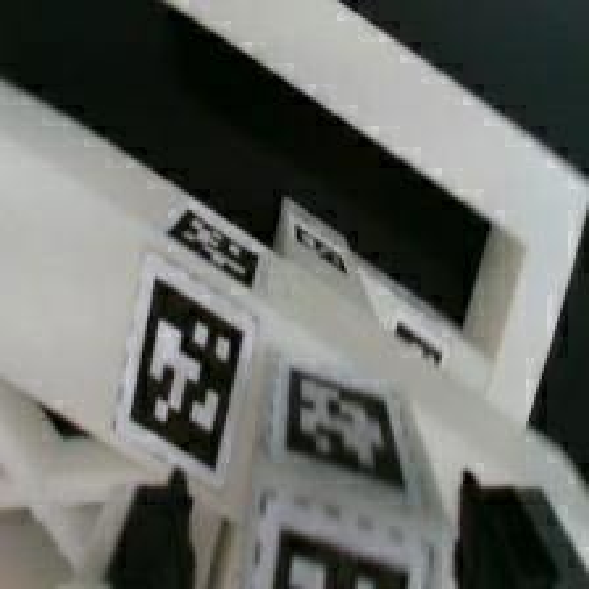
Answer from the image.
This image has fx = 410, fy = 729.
<question>Jaw opening for the small tagged block at (x=190, y=351) in cm? Digits only.</question>
<answer>2.6</answer>
